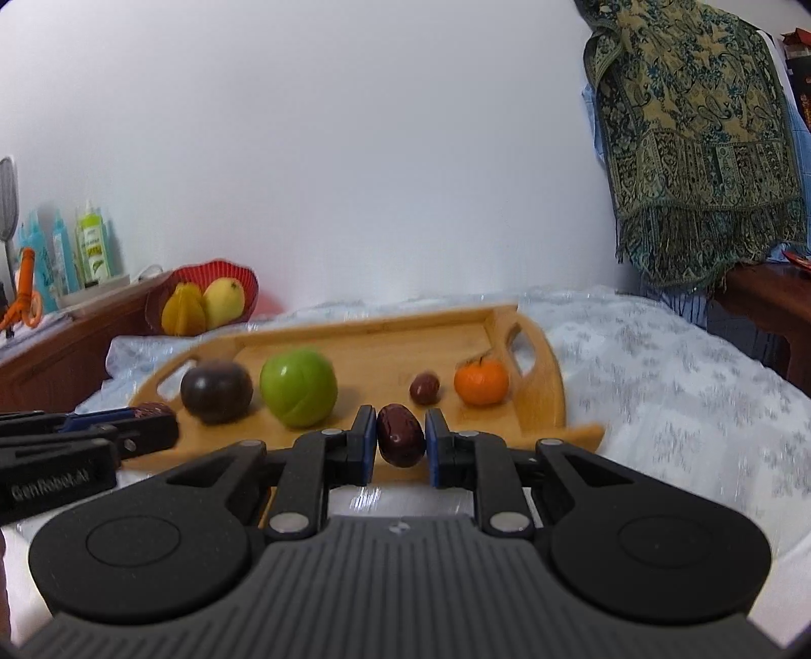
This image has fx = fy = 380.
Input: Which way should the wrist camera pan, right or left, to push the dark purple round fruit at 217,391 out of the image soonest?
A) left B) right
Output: B)
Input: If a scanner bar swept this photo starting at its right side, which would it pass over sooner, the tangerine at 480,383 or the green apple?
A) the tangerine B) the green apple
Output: A)
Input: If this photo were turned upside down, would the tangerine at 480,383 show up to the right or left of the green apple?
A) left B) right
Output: A)
